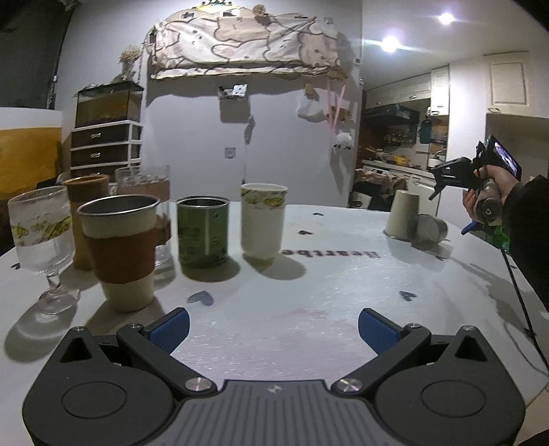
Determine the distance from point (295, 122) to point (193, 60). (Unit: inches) It comes to 23.9 inches.
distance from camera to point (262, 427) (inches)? Roughly 1.8 inches.
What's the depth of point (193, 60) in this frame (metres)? Estimated at 0.924 metres.
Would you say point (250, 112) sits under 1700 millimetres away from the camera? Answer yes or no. yes
